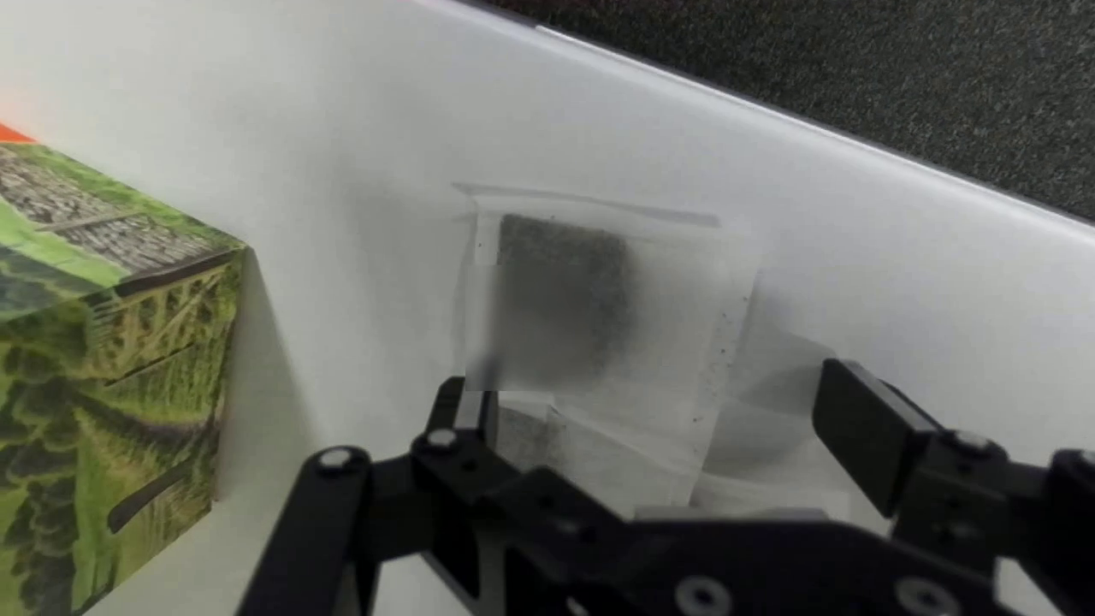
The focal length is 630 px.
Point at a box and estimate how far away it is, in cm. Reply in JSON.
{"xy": [120, 272], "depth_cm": 16.7}
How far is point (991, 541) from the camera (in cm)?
8.8
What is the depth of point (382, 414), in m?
0.216
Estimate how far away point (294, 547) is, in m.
0.089
